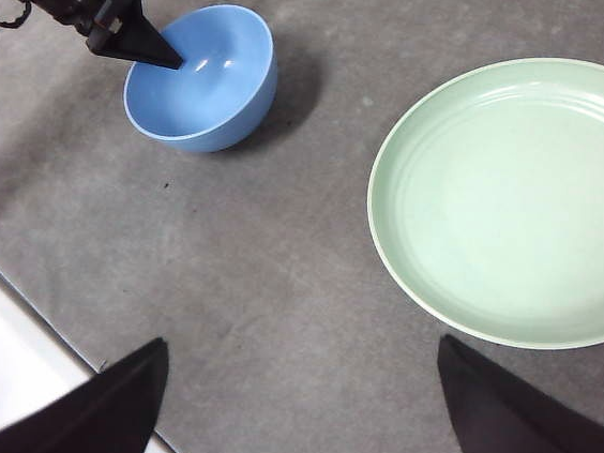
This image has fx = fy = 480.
The photo places pixel [76, 367] at a depth of 0.385 metres.
The white strip seen at [5, 356] is at a depth of 0.412 metres.
The range from the camera to pixel [334, 53] is 0.430 metres.
Pixel [241, 225] appears at a camera distance of 0.388 metres.
Pixel [281, 442] sits 0.312 metres from the camera.
